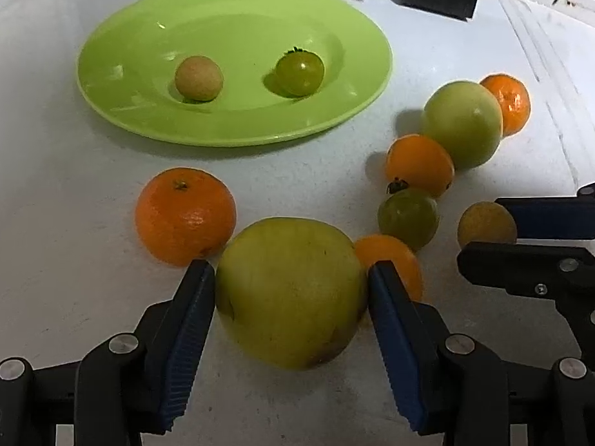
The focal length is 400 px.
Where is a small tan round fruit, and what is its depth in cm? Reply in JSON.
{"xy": [198, 79], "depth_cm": 22.1}
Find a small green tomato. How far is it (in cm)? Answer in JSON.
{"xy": [298, 74], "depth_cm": 23.1}
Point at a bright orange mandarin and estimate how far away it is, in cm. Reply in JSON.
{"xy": [185, 216], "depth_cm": 14.6}
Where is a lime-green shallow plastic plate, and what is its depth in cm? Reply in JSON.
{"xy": [353, 98], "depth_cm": 22.7}
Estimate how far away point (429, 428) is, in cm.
6.2
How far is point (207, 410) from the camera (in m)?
0.124
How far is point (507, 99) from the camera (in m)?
0.219
